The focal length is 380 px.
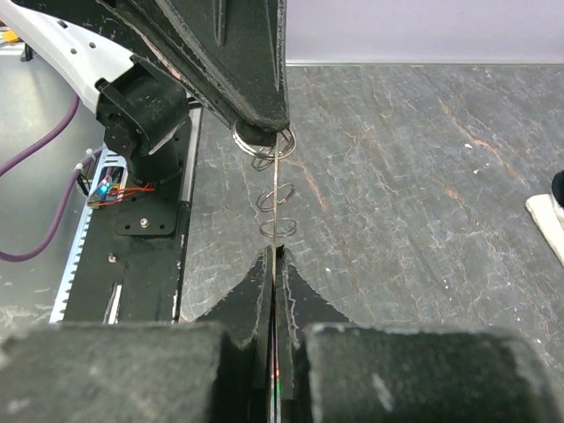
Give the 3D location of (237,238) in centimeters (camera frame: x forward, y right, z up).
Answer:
(44.7, -5.2, -3.1)

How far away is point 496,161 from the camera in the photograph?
1.721ft

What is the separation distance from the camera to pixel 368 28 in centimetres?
67.1

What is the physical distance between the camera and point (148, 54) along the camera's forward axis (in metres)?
0.148

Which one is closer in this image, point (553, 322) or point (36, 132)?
point (553, 322)

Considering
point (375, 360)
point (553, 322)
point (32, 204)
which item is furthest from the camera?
point (32, 204)

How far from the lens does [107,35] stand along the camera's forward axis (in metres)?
0.153

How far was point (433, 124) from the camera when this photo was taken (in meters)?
0.561

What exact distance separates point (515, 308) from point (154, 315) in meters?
0.383

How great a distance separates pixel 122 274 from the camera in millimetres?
413

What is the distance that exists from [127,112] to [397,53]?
549 millimetres

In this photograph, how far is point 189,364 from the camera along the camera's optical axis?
0.031 m

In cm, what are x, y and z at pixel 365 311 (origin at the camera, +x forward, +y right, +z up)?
(40.2, 8.8, -10.5)

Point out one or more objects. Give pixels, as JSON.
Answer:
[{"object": "keyring", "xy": [278, 234]}]

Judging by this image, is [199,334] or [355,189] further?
[355,189]

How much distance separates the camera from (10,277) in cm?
40.8

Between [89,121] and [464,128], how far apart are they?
0.546m

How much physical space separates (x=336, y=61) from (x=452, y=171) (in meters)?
0.273
